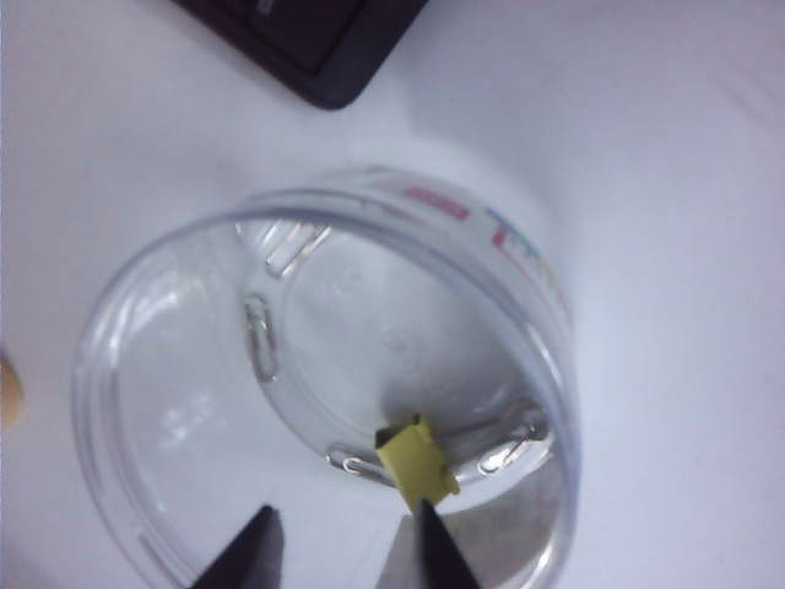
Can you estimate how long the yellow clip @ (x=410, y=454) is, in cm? Best guess, 2.4 cm.
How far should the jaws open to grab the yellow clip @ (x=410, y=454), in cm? That'd be about 1.6 cm.
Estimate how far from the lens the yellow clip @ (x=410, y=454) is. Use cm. The yellow clip @ (x=410, y=454) sits about 15.7 cm away.
